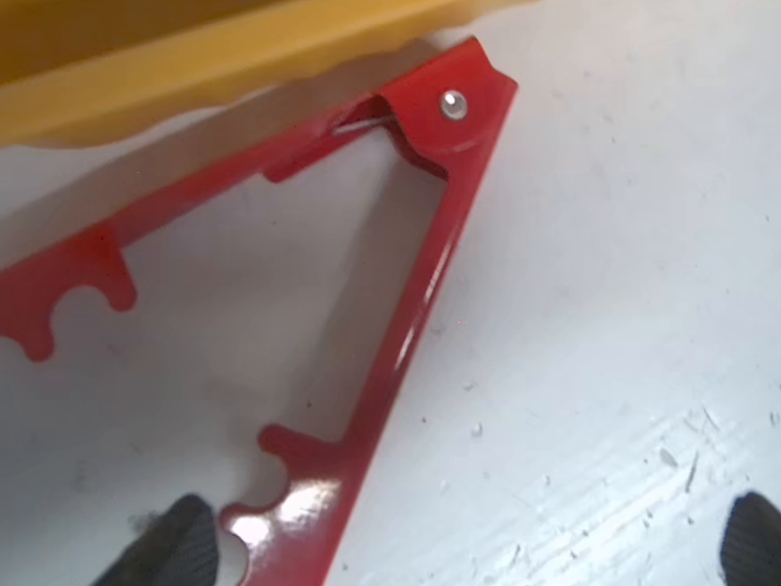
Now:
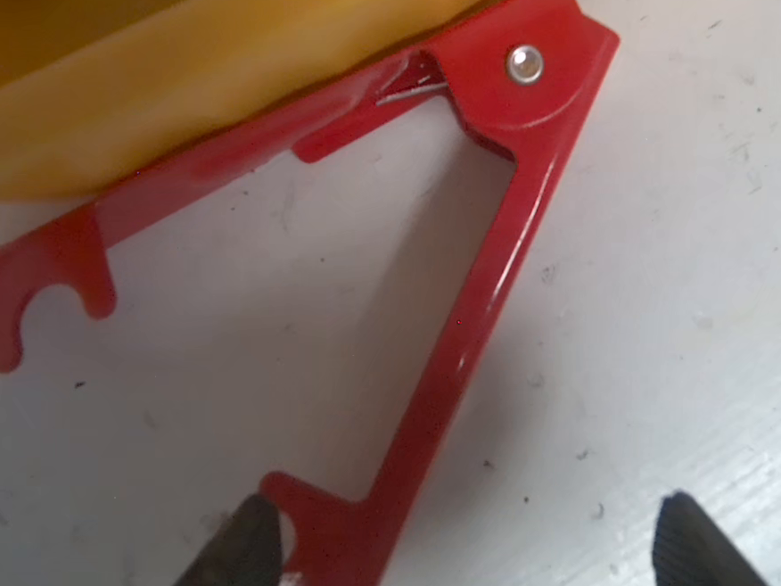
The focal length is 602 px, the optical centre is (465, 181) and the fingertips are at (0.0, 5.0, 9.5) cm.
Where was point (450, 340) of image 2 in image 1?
[401, 315]
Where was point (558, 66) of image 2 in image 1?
[476, 106]
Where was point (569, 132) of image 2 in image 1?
[484, 154]
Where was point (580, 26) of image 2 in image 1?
[492, 78]
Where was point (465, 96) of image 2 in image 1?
[410, 126]
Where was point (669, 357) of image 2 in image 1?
[538, 316]
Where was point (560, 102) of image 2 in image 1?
[478, 132]
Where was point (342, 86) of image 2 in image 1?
[310, 110]
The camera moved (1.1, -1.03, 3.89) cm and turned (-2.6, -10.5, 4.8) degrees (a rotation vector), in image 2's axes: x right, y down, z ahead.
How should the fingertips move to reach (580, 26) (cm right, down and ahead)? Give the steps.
Match in image 1: (492, 78)
Lens distortion: small
Without the rotation = (492, 78) rotated by (2.6, 10.5, -4.8) degrees = (595, 40)
Shift in x = 595 - 580 = 15 px
Pixels from centre = 595 - 465 = 130 px
Depth = (focal length * move right - pixels from centre * move ahead) / shift = (602 * 1.1 - 130 * 3.89) / 15 = (662.2 - 505.7) / 15 = 156.5 / 15 = 10.4 cm
Right of the camera ~ 2.0 cm
Down from the camera ~ -2.5 cm
Offset = (right, down, depth) - fingertips = (2.0, -2.5, 10.4) - (0.0, 5.0, 9.5) = (2.0, -7.5, 0.9) cm
If I closed now, would that point be between the fingertips? no
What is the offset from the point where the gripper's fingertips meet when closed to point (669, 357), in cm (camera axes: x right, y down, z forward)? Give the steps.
Match in image 1: (538, 316)
Lens distortion: small
Without the rotation = (538, 316) rotated by (2.6, 10.5, -4.8) degrees = (663, 281)
Shift in y = 281 - 357 = -76 px
Pixels from centre = 281 - 181 = 100 px
Depth = (focal length * move down - pixels from centre * move ahead) / shift = (602 * (-1.03) - 100 * 3.89) / (-76) = (-620.06 - 389) / (-76) = -1009.06 / (-76) = 13.3 cm
Right of the camera ~ 4.5 cm
Down from the camera ~ 3.6 cm
Offset = (right, down, depth) - fingertips = (4.5, 3.6, 13.3) - (0.0, 5.0, 9.5) = (4.5, -1.4, 3.8) cm
If I closed now, would that point be between the fingertips? no
